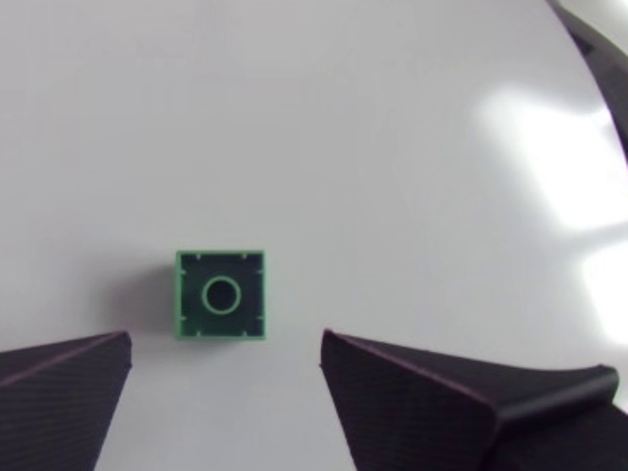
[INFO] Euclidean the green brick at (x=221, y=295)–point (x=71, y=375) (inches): 3
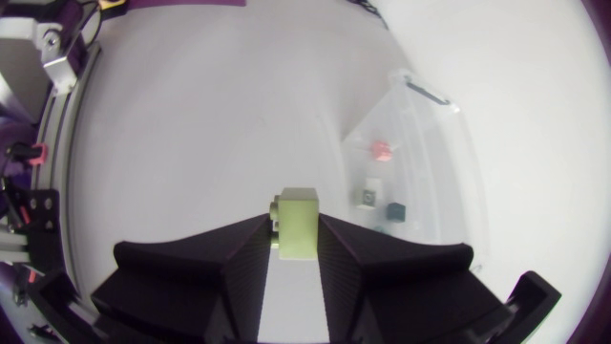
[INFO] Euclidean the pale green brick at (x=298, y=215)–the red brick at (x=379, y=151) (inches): 14
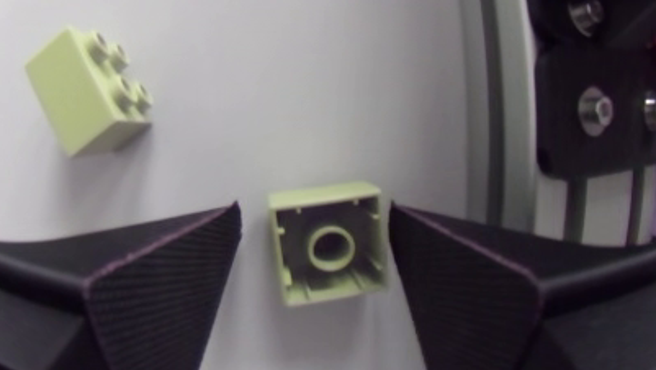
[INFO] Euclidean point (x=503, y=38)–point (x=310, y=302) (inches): 4
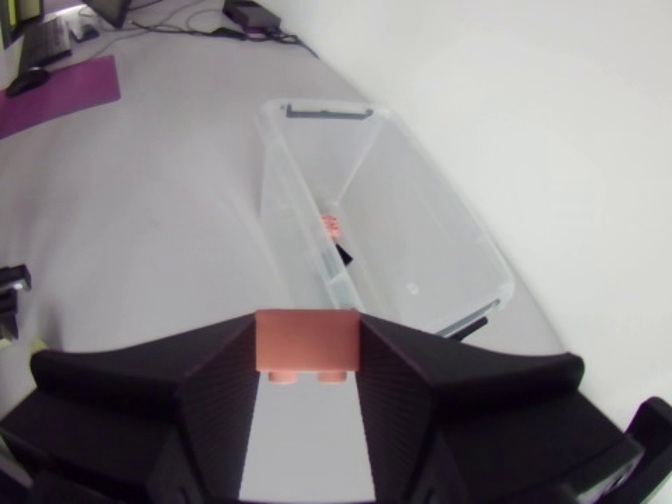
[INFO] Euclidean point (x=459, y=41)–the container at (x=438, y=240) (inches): 18
